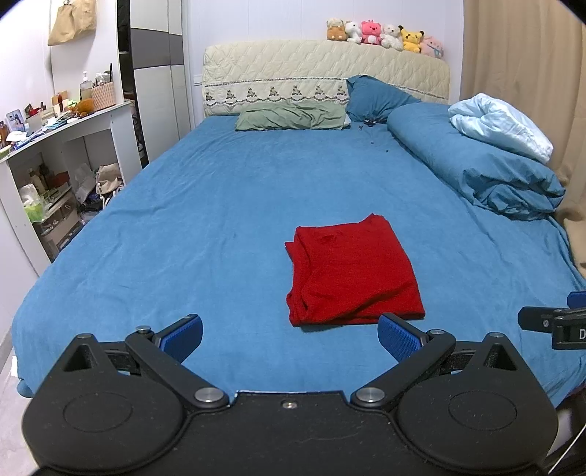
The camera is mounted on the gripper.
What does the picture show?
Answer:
A bedroom seen from above a black gripper, with a large bed, a cluttered desk, a cabinet and a curtain around it.
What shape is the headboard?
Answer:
The headboard is a wide, low rectangle.
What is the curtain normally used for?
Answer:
Blocking light and giving privacy.
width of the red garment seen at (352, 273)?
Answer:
About 8.9 in
